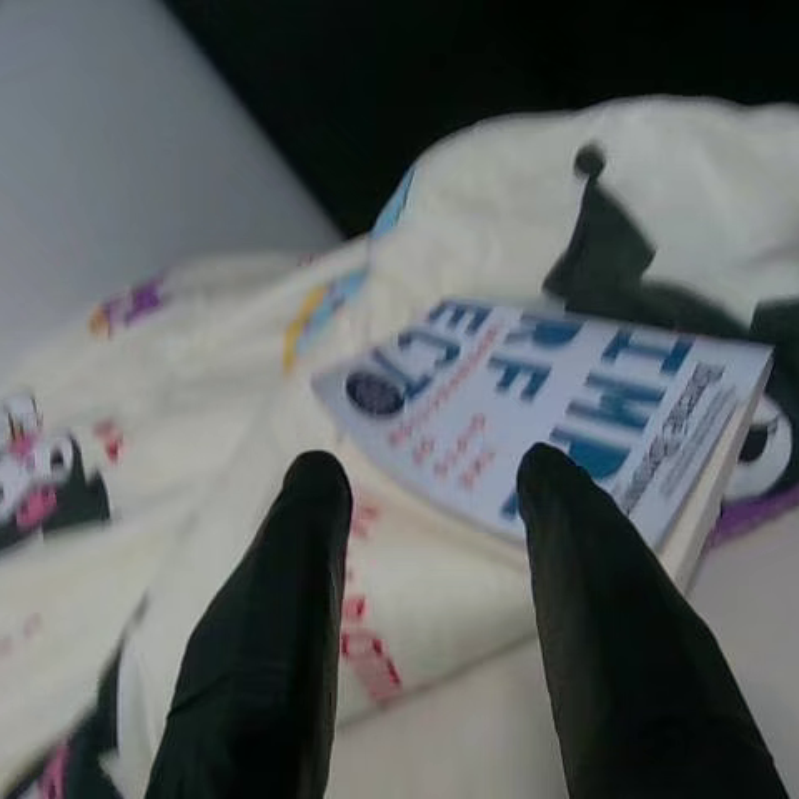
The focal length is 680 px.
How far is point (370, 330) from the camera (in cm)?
41.9
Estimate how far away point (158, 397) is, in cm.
58.0
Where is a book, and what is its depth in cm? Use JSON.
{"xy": [445, 403], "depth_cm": 35.4}
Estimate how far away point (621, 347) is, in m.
0.34
